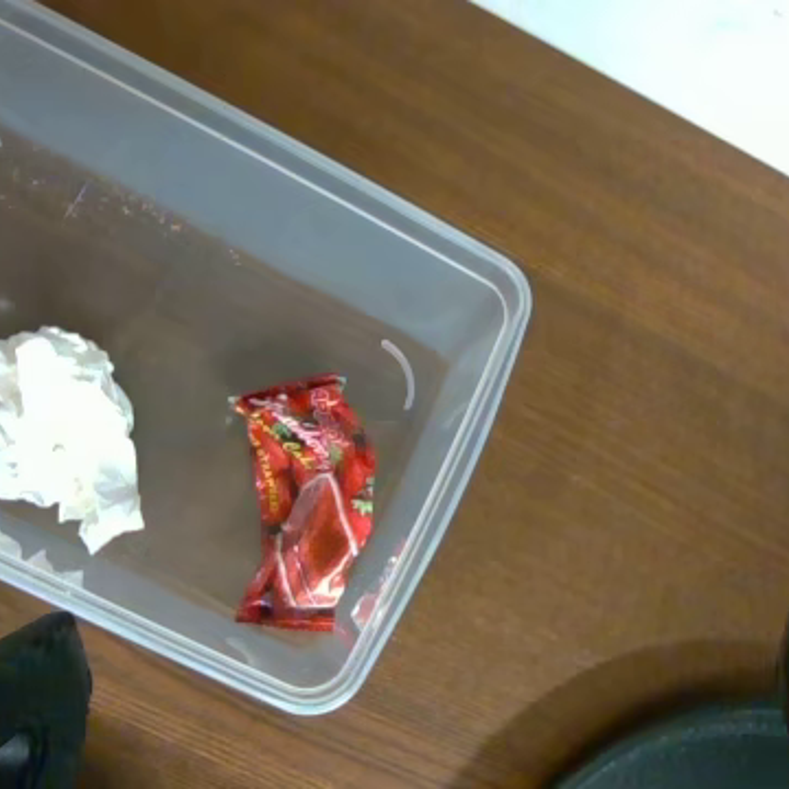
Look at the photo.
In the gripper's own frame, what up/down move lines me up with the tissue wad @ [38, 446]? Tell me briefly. It's 76 millimetres down.
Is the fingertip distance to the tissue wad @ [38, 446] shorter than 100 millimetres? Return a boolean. False
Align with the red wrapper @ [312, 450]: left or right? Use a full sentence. In the photo, the red wrapper @ [312, 450] is found to the left of the gripper.
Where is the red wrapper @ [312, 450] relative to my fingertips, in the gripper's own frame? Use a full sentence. The gripper should go 57 millimetres to the left, 91 millimetres down and 207 millimetres forward.
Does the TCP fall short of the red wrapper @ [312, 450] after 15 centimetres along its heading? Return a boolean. True
